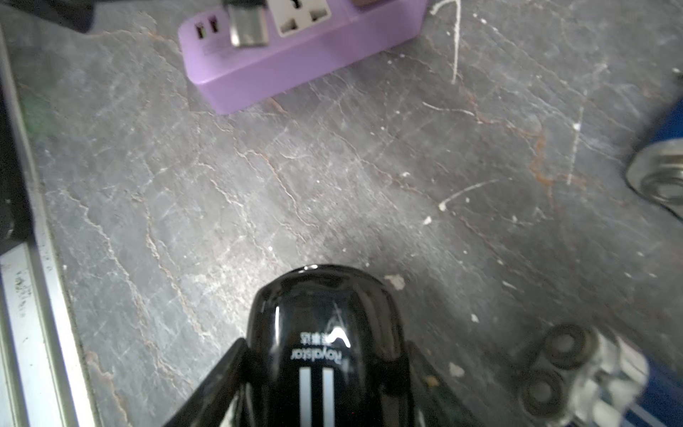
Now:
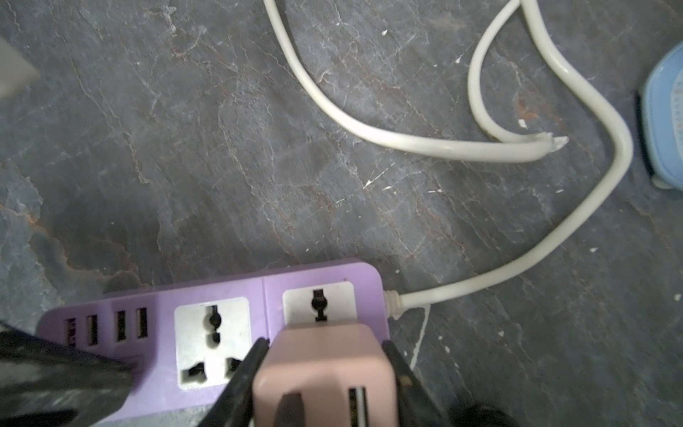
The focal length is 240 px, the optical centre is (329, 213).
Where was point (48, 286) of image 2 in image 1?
[175, 66]
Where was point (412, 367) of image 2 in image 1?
[458, 41]
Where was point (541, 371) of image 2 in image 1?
[574, 13]
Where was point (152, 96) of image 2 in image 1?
out of view
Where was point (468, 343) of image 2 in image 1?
[501, 13]
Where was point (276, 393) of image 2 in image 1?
moved
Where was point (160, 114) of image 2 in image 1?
out of view
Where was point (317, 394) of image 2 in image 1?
out of view
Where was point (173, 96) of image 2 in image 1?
out of view
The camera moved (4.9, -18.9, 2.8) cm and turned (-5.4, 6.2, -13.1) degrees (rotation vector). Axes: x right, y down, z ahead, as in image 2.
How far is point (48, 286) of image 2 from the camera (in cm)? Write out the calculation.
Match in image 1: (175, 66)
Lens distortion: small, but non-square pixels can throw off triangulation
Depth by eye ≈ 13.4 cm
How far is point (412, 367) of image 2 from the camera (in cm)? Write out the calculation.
Match in image 1: (458, 41)
Lens distortion: small, but non-square pixels can throw off triangulation
Depth by eye ≈ 13.7 cm
